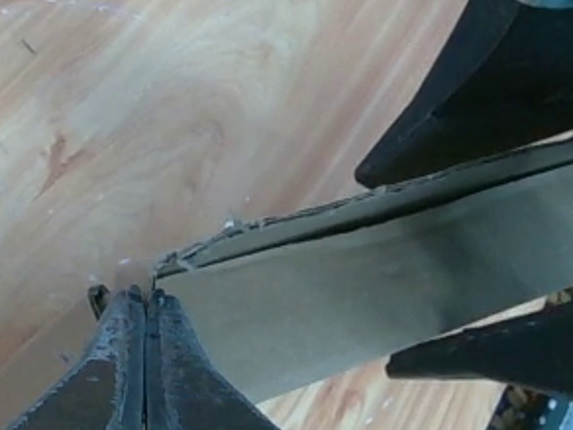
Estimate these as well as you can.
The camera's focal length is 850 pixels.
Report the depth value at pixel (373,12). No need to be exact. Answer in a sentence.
The distance from the camera to pixel (373,12) is 16 inches.
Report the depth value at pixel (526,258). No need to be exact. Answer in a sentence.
The distance from the camera to pixel (526,258) is 8 inches.
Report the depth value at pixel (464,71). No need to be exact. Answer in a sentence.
The distance from the camera to pixel (464,71) is 7 inches.
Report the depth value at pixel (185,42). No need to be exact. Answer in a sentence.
The distance from the camera to pixel (185,42) is 14 inches.
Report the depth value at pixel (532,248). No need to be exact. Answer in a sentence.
The distance from the camera to pixel (532,248) is 8 inches.
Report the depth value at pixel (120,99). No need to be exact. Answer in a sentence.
The distance from the camera to pixel (120,99) is 13 inches.
